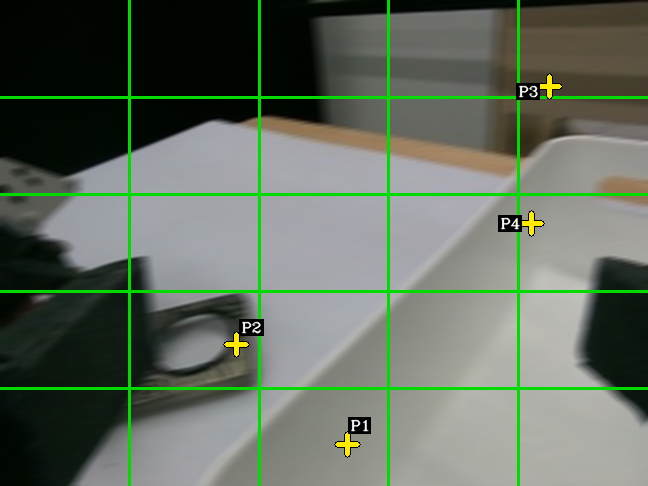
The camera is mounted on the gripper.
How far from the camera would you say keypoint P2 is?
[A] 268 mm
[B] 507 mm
A
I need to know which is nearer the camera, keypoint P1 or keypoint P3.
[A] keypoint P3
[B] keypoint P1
B
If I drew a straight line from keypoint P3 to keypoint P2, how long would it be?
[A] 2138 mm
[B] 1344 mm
B
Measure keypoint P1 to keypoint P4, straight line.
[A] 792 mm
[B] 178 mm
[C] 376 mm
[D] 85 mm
B
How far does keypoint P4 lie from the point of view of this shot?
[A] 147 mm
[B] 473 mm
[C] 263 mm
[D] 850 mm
C
